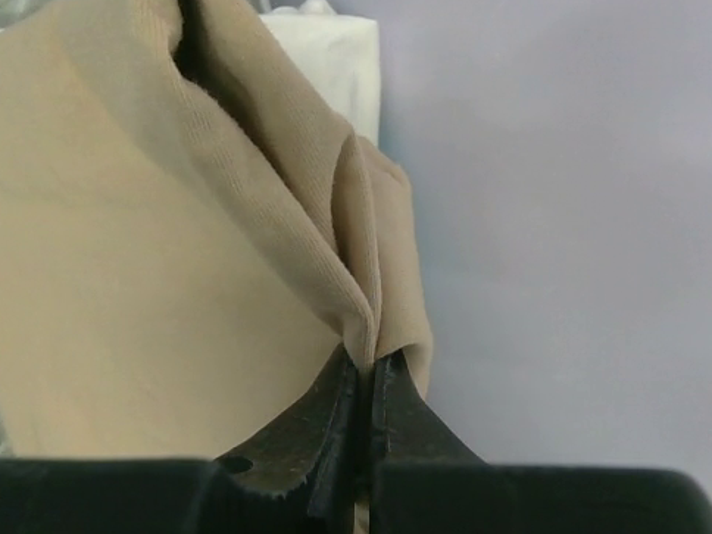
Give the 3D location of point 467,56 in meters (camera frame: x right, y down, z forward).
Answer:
(0.062, -0.116, 0.320)

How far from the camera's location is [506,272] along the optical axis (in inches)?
14.29

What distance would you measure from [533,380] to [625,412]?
0.07 metres

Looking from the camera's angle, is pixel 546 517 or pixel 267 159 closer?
pixel 546 517

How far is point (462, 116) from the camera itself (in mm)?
340

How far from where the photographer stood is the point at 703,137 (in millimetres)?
240

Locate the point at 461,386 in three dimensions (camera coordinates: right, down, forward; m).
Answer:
(0.083, 0.094, 0.451)

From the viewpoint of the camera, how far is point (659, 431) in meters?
0.32

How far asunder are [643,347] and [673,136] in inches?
4.62

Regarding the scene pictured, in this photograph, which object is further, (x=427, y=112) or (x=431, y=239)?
(x=431, y=239)

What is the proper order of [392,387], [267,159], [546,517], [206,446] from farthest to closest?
[206,446]
[267,159]
[392,387]
[546,517]

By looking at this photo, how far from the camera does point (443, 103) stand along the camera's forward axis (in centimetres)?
34.7

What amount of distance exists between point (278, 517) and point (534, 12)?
28.9cm

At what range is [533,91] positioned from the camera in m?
0.30

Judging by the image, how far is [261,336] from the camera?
0.15 m

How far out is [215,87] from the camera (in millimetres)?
128

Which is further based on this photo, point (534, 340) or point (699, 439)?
point (534, 340)

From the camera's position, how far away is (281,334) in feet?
0.47

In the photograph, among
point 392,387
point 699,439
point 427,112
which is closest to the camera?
point 392,387

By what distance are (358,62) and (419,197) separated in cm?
9.8

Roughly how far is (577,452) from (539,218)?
16.9 centimetres

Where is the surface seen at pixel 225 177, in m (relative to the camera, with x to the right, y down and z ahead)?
(-0.027, -0.019, 0.124)
